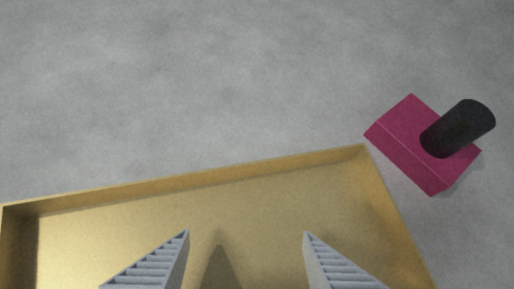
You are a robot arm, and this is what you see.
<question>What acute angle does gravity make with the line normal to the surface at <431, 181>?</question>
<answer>~90 deg</answer>
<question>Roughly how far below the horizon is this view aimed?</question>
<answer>~57 deg</answer>
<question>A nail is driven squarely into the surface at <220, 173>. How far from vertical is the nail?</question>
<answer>~89 deg</answer>
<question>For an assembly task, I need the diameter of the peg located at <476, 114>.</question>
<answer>~3 centimetres</answer>
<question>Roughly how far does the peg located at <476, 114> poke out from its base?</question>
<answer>~4 centimetres</answer>
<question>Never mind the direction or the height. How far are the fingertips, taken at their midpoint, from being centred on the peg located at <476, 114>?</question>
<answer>~18 centimetres</answer>
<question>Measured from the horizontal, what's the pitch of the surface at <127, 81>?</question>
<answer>~0 deg</answer>
